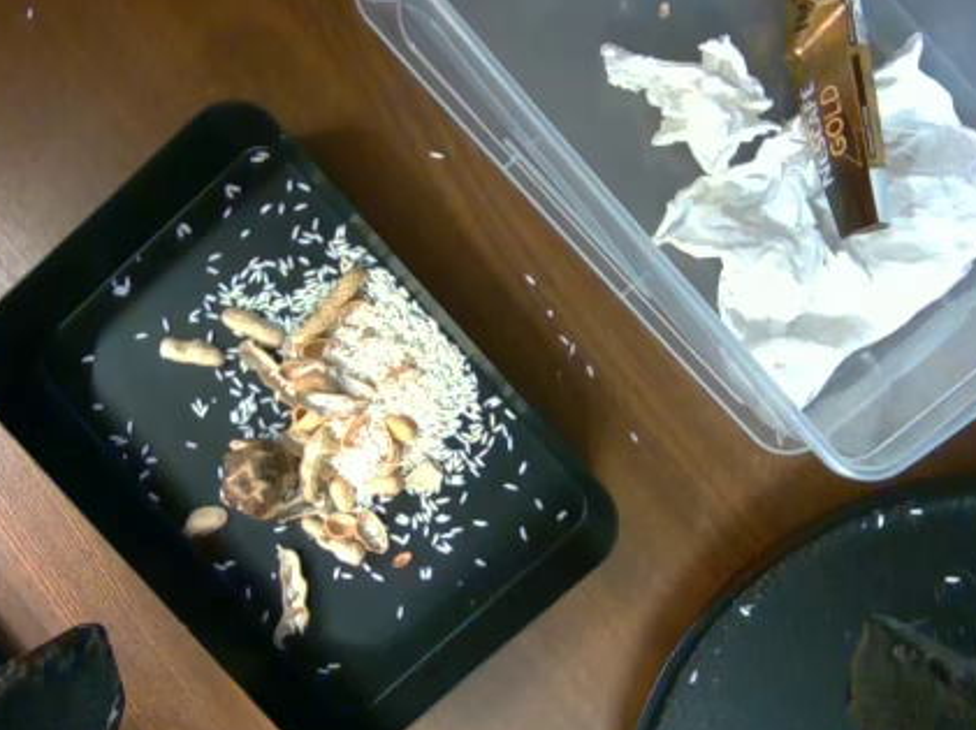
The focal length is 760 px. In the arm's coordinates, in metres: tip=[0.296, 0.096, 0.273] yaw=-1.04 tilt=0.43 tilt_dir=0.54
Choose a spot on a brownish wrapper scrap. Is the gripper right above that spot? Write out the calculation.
Brownish wrapper scrap: pixel (831, 70)
Going straight down, the gripper lands at: (490, 452)
Error right in the picture ≈ 0.150 m
Error up in the picture ≈ 0.174 m
Picture right, in the arm's axes = (cos(yaw), sin(yaw)) = (cos(-1.04), sin(-1.04)) = (0.506, -0.862)
Picture up, in the arm's axes = (-sin(yaw), cos(yaw)) = (0.862, 0.506)
Move = error right * picture right + error up * picture up = 0.150 * (0.506, -0.862) + 0.174 * (0.862, 0.506) = (0.226, -0.041) m
New position = tip + move = (0.296, 0.096) + (0.226, -0.041) = (0.522, 0.055) m
Distance to move = sqrt(0.226^2 + (-0.041)^2) = 0.230 m
Lined up (within 0.02 m)? 0.230 >= 0.02, so no
